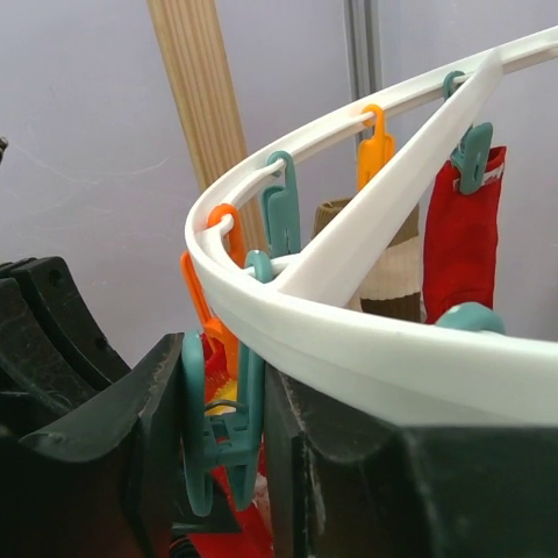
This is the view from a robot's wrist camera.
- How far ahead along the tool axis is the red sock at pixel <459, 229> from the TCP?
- 7.4 centimetres
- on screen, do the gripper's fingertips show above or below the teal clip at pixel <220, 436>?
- above
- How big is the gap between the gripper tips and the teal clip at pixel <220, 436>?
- 2.8 centimetres
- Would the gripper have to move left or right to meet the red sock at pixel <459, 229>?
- right
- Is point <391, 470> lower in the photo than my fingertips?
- yes
